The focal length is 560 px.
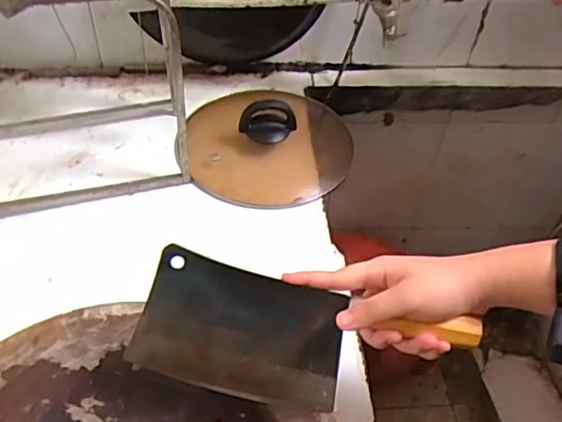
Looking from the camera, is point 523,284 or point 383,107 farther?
point 383,107

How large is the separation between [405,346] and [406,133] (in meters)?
0.73

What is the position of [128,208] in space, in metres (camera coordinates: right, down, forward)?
(-0.194, -0.004, 0.709)

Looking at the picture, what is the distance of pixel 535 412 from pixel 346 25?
3.232 feet

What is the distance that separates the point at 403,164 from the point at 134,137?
1.939ft

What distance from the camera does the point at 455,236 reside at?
4.246ft

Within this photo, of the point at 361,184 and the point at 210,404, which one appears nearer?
the point at 210,404

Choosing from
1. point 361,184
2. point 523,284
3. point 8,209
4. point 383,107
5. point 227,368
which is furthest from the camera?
point 361,184

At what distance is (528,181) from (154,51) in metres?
0.85

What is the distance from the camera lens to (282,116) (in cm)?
76.5

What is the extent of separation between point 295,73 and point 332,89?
2.59 inches

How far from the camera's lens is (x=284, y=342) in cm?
44.9

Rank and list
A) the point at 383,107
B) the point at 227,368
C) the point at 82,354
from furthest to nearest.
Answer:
the point at 383,107 > the point at 82,354 > the point at 227,368

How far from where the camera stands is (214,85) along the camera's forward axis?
0.90m

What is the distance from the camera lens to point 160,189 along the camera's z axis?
719 mm

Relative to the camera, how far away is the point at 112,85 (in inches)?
34.09

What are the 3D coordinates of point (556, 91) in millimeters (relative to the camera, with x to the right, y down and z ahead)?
(481, -209, 981)

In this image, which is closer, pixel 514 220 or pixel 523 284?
pixel 523 284

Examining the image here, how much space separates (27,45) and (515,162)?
37.87 inches

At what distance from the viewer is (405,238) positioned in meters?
1.28

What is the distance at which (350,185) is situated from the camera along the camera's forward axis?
1.17 metres

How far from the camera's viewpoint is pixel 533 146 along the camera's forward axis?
117.0 cm

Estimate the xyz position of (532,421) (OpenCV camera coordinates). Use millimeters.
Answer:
(574, 479, 1277)
